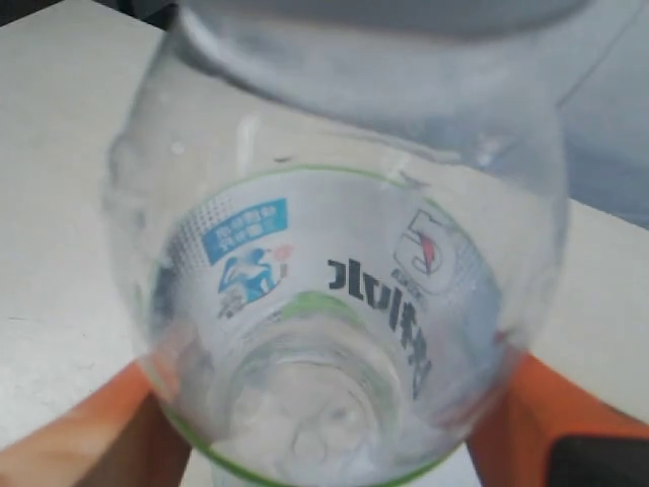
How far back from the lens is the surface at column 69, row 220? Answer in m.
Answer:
0.43 m from the camera.
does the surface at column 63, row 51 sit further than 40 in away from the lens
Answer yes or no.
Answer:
No.
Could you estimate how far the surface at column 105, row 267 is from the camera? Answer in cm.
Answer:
About 39 cm.
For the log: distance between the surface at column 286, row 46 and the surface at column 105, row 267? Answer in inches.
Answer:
Around 9 in, point to point.
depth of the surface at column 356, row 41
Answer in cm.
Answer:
Approximately 42 cm.
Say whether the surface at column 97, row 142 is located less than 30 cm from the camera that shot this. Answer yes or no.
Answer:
No.
